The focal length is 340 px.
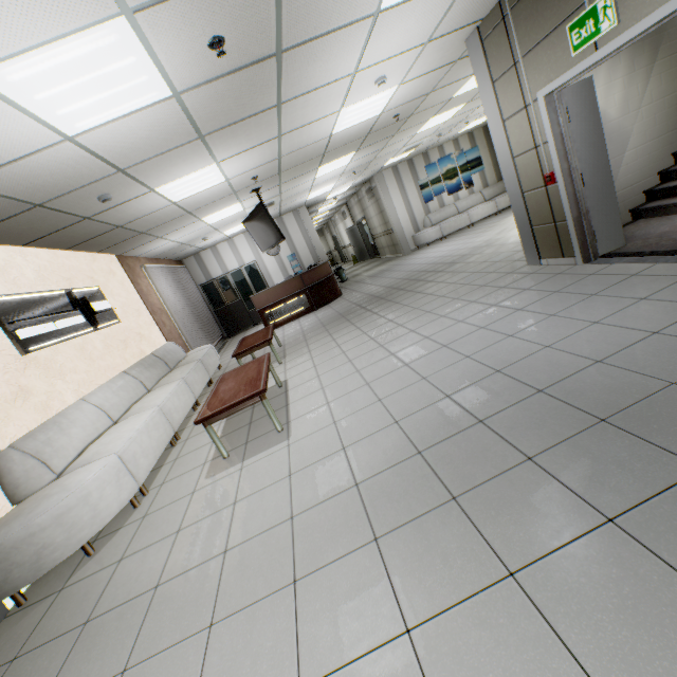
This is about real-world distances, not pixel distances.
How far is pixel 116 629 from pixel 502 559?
2.32 m

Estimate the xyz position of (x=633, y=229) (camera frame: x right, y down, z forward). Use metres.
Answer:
(4.30, -1.60, 4.95)

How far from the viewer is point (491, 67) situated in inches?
175

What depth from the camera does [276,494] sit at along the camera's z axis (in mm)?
2668

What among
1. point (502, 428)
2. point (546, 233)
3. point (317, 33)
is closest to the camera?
point (502, 428)

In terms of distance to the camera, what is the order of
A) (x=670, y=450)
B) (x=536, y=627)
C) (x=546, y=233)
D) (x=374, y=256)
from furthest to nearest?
1. (x=374, y=256)
2. (x=546, y=233)
3. (x=670, y=450)
4. (x=536, y=627)

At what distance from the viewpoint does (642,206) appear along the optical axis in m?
5.15

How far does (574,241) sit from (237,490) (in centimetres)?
495

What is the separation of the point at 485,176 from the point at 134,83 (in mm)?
14154

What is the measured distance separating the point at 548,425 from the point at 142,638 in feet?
8.96

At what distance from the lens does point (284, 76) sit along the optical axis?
350 cm

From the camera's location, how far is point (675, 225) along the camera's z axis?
4.36 m

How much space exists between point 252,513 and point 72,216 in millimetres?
4581

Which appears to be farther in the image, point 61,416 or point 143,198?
point 143,198

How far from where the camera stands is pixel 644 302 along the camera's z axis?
3002mm

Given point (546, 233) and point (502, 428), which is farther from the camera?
point (546, 233)

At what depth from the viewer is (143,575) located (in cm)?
244

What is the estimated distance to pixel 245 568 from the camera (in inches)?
82.8

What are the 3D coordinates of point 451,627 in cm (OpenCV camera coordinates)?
(46, 117, 137)

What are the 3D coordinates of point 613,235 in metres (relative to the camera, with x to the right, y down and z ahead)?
(3.58, -1.34, 4.41)

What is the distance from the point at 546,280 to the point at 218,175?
203 inches

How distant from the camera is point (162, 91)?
114 inches

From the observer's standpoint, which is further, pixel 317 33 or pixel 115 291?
pixel 115 291
